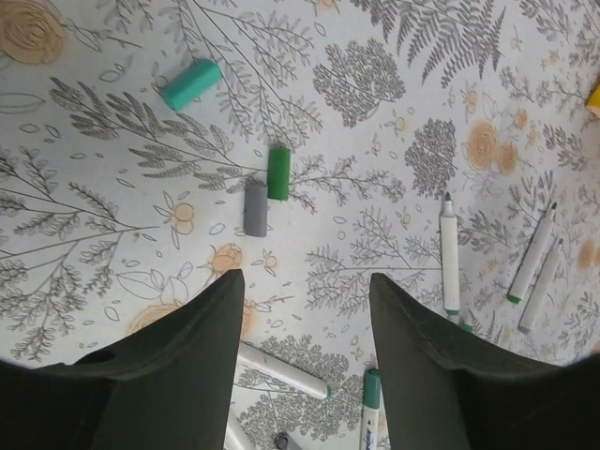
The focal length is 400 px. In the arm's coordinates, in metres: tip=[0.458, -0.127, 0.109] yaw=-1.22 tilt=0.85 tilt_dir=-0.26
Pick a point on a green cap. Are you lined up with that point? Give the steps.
Green cap: at (278, 172)
Where the gripper would land if it went straight down: (215, 231)
Error right in the picture ≈ 0.036 m
Error up in the picture ≈ 0.034 m
Picture right, in the arm's axes = (cos(yaw), sin(yaw)) = (cos(-1.22), sin(-1.22)) = (0.344, -0.939)
Picture up, in the arm's axes = (-sin(yaw), cos(yaw)) = (0.939, 0.344)
Move = error right · picture right + error up · picture up = 0.036 · (0.344, -0.939) + 0.034 · (0.939, 0.344) = (0.044, -0.022) m
New position = tip + move = (0.458, -0.127) + (0.044, -0.022) = (0.502, -0.149) m
Length of the move = √(0.044² + (-0.022)²) = 0.049 m
Lined up (within 0.02 m)? 0.049 ≥ 0.02, so no
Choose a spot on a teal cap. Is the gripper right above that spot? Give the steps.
Teal cap: at (191, 84)
Where the gripper would land if it went straight down: (215, 231)
Error right in the picture ≈ -0.013 m
Error up in the picture ≈ 0.078 m
Picture right, in the arm's axes = (cos(yaw), sin(yaw)) = (cos(-1.22), sin(-1.22)) = (0.344, -0.939)
Picture up, in the arm's axes = (-sin(yaw), cos(yaw)) = (0.939, 0.344)
Move = error right · picture right + error up · picture up = -0.013 · (0.344, -0.939) + 0.078 · (0.939, 0.344) = (0.069, 0.039) m
New position = tip + move = (0.458, -0.127) + (0.069, 0.039) = (0.527, -0.088) m
Length of the move = √(0.069² + 0.039²) = 0.079 m
Lined up (within 0.02 m)? 0.079 ≥ 0.02, so no
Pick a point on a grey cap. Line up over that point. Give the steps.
Grey cap: at (255, 206)
Where the gripper would land if it went straight down: (215, 231)
Error right in the picture ≈ 0.022 m
Error up in the picture ≈ 0.014 m
Picture right, in the arm's axes = (cos(yaw), sin(yaw)) = (cos(-1.22), sin(-1.22)) = (0.344, -0.939)
Picture up, in the arm's axes = (-sin(yaw), cos(yaw)) = (0.939, 0.344)
Move = error right · picture right + error up · picture up = 0.022 · (0.344, -0.939) + 0.014 · (0.939, 0.344) = (0.021, -0.016) m
New position = tip + move = (0.458, -0.127) + (0.021, -0.016) = (0.479, -0.143) m
Length of the move = √(0.021² + (-0.016)²) = 0.026 m
Lined up before the move (within 0.02 m)? 0.026 ≥ 0.02, so no
